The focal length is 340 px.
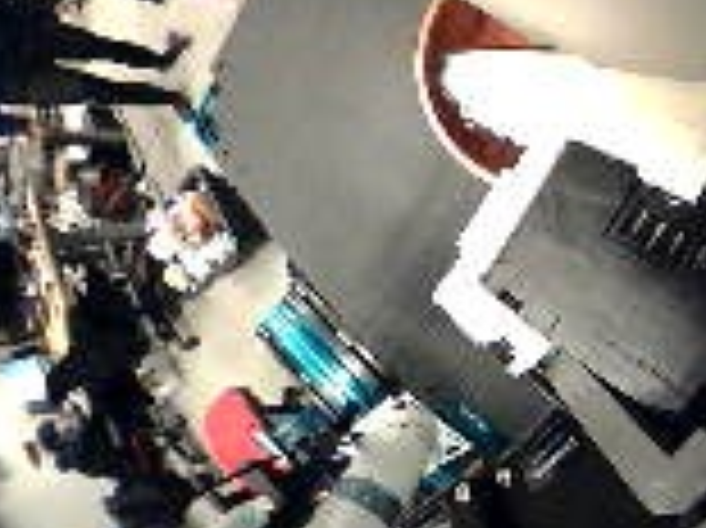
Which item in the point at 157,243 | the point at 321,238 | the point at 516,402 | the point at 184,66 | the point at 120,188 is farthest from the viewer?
the point at 120,188

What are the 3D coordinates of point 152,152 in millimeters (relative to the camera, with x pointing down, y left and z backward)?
(-724, 1521, -2384)

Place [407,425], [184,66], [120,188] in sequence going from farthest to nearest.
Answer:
[120,188] > [184,66] > [407,425]

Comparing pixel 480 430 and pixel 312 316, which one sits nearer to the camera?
pixel 480 430

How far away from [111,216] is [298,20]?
113.40 inches

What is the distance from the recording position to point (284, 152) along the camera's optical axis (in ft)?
1.433

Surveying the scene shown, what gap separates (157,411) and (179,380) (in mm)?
640

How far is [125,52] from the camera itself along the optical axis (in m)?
1.672

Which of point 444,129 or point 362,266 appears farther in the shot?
point 362,266

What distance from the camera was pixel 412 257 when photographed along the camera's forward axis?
14.94 inches

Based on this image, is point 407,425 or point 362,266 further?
point 407,425

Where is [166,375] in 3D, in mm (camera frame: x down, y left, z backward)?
(1085, 1684, -3108)

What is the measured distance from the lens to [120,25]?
2.548m

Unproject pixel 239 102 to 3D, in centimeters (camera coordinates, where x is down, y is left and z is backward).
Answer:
(-22.1, 17.3, -46.4)

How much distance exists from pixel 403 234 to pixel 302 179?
14.8cm

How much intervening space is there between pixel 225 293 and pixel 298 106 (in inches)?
78.74

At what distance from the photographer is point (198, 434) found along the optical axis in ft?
10.192

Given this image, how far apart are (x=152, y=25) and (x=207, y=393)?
2.933 meters

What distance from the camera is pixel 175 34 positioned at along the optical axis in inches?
81.74

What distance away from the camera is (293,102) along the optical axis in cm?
40.9

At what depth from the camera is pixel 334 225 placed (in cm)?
42.3

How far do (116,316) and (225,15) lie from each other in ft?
7.158

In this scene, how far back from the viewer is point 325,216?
42.7cm
